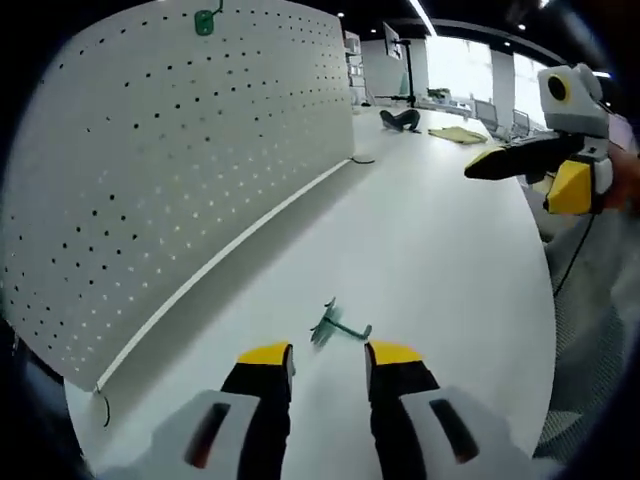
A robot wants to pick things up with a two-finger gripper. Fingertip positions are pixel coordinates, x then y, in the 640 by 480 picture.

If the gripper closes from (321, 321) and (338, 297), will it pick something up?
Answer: No

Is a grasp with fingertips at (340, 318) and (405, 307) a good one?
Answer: No

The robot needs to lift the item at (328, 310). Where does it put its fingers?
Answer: [[299, 328], [359, 315]]

